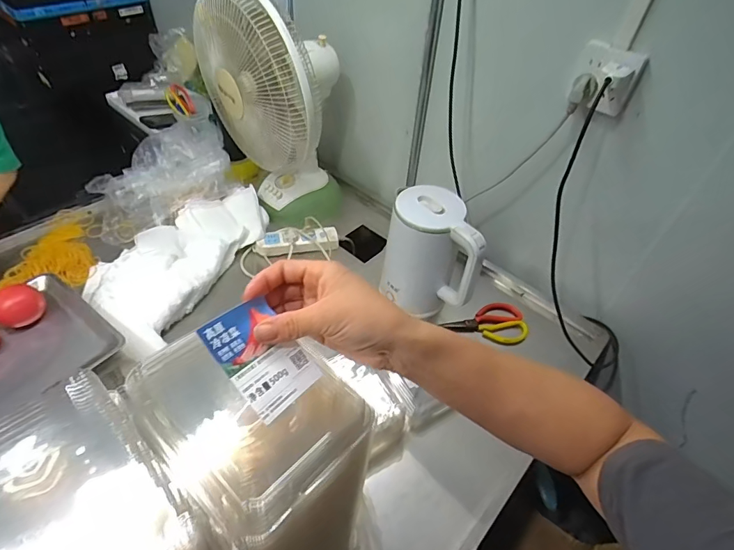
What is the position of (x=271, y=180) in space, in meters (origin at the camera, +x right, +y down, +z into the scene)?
(-0.234, -0.231, 1.036)

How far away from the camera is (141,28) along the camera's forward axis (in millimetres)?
1361

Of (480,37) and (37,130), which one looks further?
(37,130)

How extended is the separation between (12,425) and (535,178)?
2.526 ft

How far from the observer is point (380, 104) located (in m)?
0.934

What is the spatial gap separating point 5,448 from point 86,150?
1.406m

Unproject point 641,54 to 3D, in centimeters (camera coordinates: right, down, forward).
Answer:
(35.7, -28.7, 55.1)

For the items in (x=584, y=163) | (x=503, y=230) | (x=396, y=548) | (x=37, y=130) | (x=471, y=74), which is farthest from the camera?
(x=37, y=130)

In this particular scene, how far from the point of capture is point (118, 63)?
4.462 feet

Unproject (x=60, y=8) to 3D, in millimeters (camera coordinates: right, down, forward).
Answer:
(-861, -749, 1188)

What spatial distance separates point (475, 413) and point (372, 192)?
2.701 ft

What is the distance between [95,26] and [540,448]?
159.1 cm

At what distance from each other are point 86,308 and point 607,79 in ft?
2.808

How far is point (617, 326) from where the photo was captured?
845 millimetres

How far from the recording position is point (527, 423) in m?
0.338

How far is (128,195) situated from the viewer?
97.0 cm

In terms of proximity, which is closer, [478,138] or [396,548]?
[396,548]

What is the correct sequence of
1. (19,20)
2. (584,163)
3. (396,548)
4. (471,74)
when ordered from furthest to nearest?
(19,20), (471,74), (584,163), (396,548)

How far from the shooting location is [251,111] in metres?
0.836

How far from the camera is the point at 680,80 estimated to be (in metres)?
0.603

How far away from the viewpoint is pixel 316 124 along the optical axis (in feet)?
2.519

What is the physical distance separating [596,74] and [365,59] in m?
0.485
